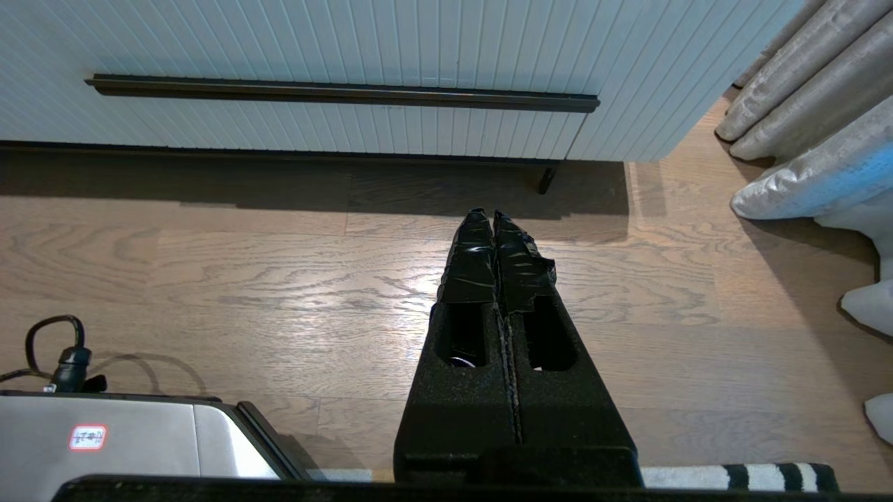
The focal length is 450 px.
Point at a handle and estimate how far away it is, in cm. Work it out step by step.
Position in the image: (342, 93)
Opposite edges: (87, 84), (599, 105)
Span in the image = sqrt((599 - 87)^2 + (105 - 84)^2) = 512 px
Real span: about 59.6 cm
Distance = focal length * real span / span in the image = 450 * 59.6 / 512 = 52.4 cm
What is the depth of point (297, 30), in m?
0.451
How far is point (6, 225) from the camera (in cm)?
74.2
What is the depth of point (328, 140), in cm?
63.5
